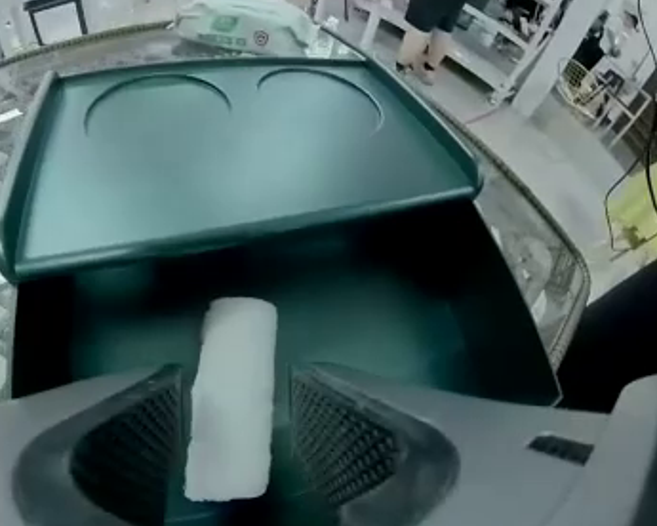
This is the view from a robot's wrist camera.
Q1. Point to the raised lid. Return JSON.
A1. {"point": [231, 145]}

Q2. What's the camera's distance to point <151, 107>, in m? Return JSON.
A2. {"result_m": 0.12}

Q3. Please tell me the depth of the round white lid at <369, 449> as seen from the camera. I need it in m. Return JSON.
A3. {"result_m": null}

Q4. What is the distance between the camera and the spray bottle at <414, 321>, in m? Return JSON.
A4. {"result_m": null}

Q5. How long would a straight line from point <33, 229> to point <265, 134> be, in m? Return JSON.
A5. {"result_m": 0.12}

